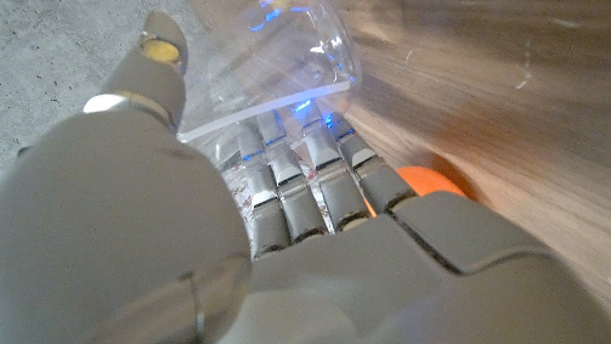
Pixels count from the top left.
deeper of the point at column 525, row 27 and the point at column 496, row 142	point at column 496, row 142
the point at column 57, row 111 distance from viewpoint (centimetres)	70.3
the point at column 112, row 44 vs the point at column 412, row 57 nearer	point at column 412, row 57
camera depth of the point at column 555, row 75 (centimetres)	9.4
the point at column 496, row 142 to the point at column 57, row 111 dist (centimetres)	94.1
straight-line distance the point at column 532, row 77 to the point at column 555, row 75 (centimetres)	0.7
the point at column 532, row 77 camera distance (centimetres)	10.0
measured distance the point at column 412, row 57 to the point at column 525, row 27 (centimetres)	5.8
